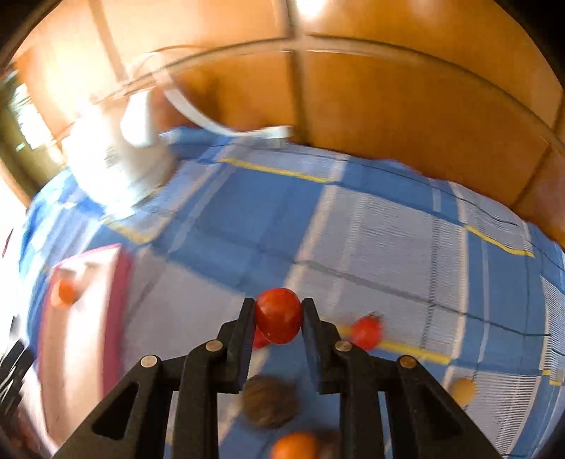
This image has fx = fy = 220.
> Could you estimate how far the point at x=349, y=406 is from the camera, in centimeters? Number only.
5.0
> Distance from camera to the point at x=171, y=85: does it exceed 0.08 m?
Yes.
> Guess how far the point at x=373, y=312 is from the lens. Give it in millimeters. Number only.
165
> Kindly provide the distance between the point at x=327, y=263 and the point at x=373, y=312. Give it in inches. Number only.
2.4
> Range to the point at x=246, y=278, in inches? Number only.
7.7
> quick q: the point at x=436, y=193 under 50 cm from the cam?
Yes.
